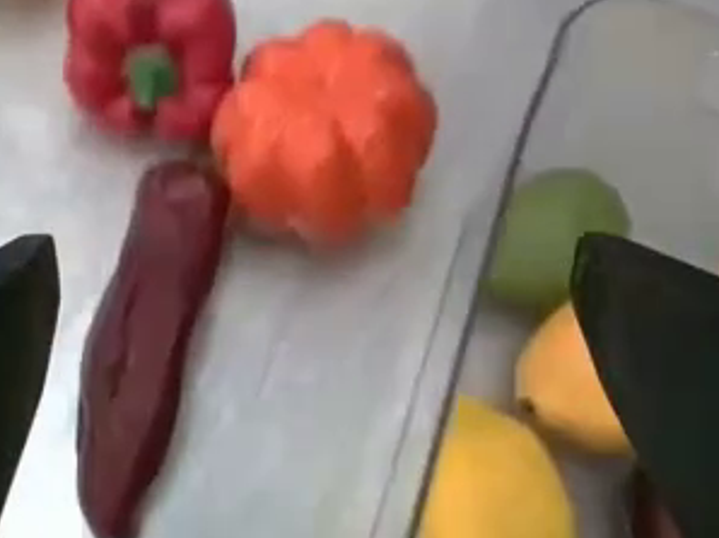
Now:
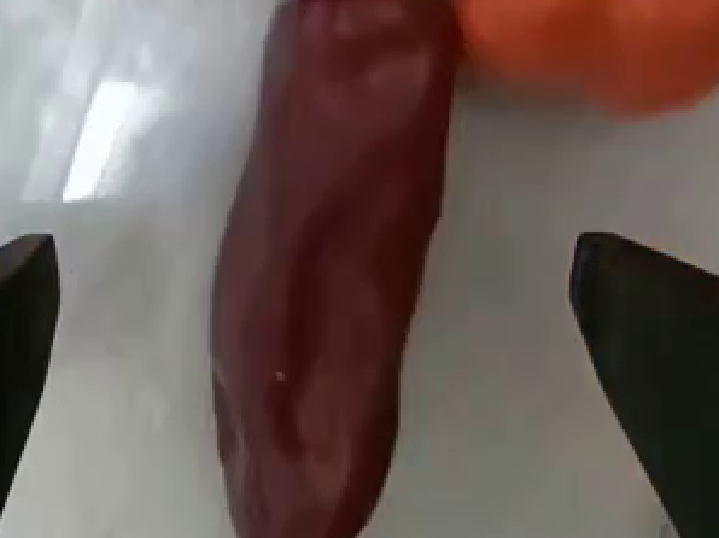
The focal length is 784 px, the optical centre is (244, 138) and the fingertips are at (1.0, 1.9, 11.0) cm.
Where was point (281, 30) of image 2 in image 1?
[140, 193]
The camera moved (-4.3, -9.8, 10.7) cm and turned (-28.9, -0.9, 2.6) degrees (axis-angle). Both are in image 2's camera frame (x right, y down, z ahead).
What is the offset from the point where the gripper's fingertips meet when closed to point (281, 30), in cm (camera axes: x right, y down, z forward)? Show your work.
Match in image 1: (140, 193)
Lens distortion: small
With the camera's turn undone = (140, 193) rotated by (28.9, 0.9, -2.6) degrees = (136, -220)
Parallax in y = -220 - 30 = -250 px
Pixels from centre = -220 - 138 = -358 px
Depth = (focal length * move down - pixels from centre * move ahead) / parallax = (784 * (-9.8) - (-358) * 10.7) / (-250) = (-7683.2 - (-3830.6)) / (-250) = -3852.6 / (-250) = 15.4 cm
Right of the camera = (x - centre x) * depth / focal length = (281 - 244) * 15.4 / 784 = 0.7 cm
Down from the camera = (y - centre y) * depth / focal length = (30 - 138) * 15.4 / 784 = -2.1 cm
From the fingertips = (right, down, depth) - fingertips = (0.7, -2.1, 15.4) - (1.0, 1.9, 11.0) = (-0.3, -4.0, 4.4) cm
Would closing now pinch that exact spot? no
